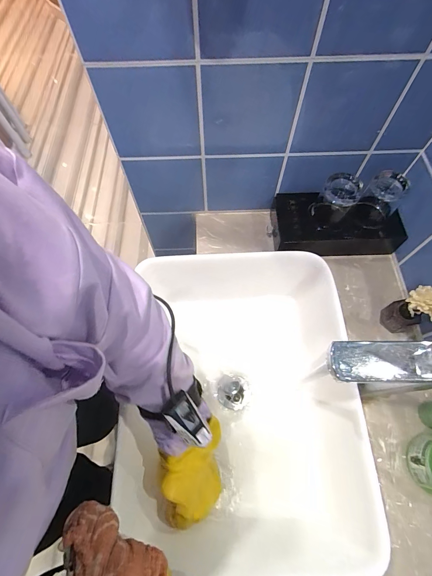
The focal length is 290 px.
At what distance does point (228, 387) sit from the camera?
21.36 inches

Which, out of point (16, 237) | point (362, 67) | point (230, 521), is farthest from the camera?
point (362, 67)

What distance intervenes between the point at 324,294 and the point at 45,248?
477 mm

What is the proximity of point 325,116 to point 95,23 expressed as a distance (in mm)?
503

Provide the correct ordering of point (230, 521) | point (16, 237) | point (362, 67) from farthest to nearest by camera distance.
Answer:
point (362, 67) > point (230, 521) > point (16, 237)

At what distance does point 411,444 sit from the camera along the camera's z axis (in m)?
0.462

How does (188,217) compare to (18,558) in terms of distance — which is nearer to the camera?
(18,558)

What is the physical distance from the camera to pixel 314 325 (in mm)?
560

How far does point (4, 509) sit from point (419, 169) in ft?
2.352

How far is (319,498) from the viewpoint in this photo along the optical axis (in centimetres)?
42.9

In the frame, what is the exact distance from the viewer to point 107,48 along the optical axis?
1.366 ft

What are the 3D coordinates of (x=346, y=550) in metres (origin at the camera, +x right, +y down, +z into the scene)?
(0.170, 0.342, 0.376)

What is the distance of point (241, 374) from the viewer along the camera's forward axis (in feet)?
1.822

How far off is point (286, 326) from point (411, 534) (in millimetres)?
351

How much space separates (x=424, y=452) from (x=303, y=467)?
17.5cm

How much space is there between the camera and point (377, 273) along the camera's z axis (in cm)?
59.3

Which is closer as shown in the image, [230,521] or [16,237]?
[16,237]

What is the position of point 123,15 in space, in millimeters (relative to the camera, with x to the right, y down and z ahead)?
(-117, -345, 365)

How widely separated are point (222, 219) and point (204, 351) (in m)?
0.292

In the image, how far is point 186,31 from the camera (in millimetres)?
340

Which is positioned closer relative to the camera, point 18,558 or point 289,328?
point 18,558

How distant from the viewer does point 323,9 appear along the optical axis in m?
0.482

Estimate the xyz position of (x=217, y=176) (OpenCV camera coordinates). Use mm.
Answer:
(3, -261, 675)
